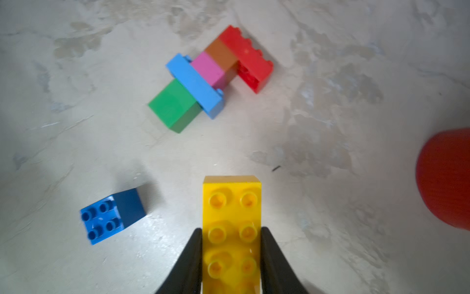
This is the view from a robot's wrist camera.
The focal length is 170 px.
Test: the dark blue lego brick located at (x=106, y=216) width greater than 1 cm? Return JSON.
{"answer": true}

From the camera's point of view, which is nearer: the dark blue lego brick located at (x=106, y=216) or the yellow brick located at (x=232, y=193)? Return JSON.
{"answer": "yellow brick"}

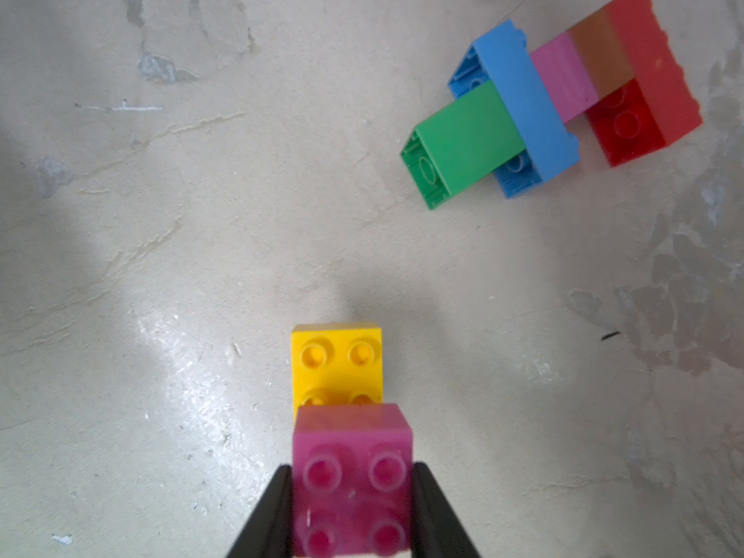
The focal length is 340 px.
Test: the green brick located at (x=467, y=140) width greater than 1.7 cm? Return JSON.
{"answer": true}

